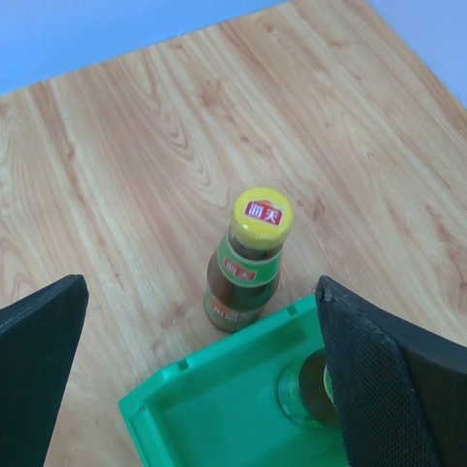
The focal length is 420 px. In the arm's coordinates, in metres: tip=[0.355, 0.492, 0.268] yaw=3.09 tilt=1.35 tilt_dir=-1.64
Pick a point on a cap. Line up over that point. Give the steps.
Cap: pixel (264, 214)
Where the gripper would land: (189, 366)
Error right in the picture: about 0.035 m
Error up in the picture: about 0.057 m
Picture right, in the arm's axes = (cos(yaw), sin(yaw)) = (cos(3.09), sin(3.09)) = (-0.999, 0.052)
Picture up, in the arm's axes = (-sin(yaw), cos(yaw)) = (-0.052, -0.999)
Move = error right * picture right + error up * picture up = 0.035 * (-0.999, 0.052) + 0.057 * (-0.052, -0.999) = (-0.038, -0.055) m
Goal = tip + move = (0.355, 0.492) + (-0.038, -0.055) = (0.317, 0.437) m
Distance to move = sqrt((-0.038)^2 + (-0.055)^2) = 0.067 m
Lined up already (within 0.02 m)? 0.067 >= 0.02, so no
